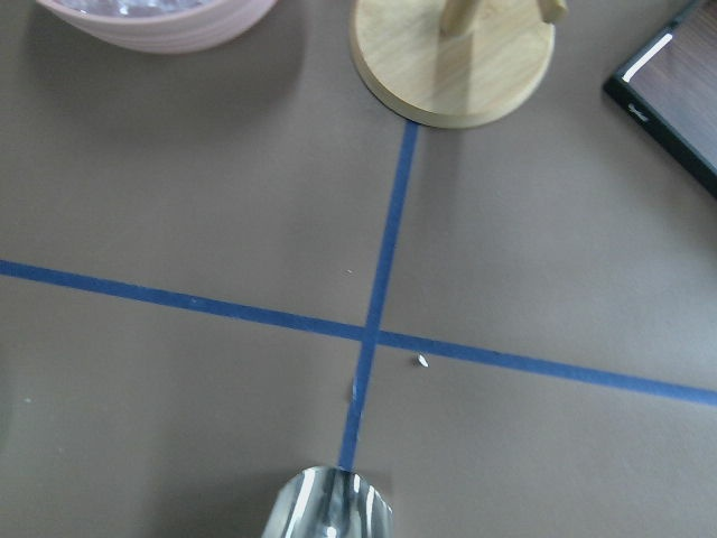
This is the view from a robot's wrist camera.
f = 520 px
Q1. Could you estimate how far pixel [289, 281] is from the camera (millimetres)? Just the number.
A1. 360

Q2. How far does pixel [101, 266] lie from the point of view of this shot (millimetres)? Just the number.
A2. 357

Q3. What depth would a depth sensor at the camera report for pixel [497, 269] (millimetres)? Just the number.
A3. 366

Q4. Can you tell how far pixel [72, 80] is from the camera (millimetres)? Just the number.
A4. 376

